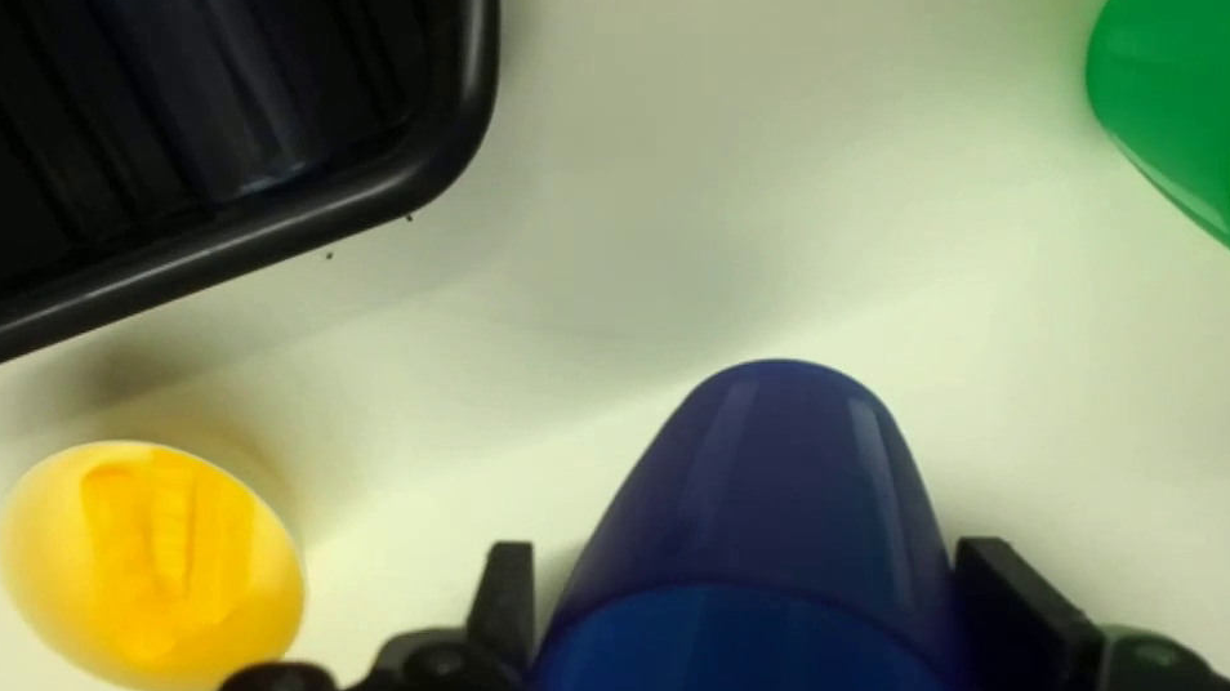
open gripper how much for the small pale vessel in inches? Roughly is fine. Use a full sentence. The real width of the small pale vessel is roughly 3 inches.
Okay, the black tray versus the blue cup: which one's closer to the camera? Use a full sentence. Weighing the black tray against the blue cup for camera distance, the nearer is the blue cup.
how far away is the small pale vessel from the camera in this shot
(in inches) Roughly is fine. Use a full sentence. The small pale vessel lies at roughly 10 inches from the camera.
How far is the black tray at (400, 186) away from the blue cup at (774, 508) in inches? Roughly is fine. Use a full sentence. The 3D distance between the black tray and the blue cup comes to 5 inches.
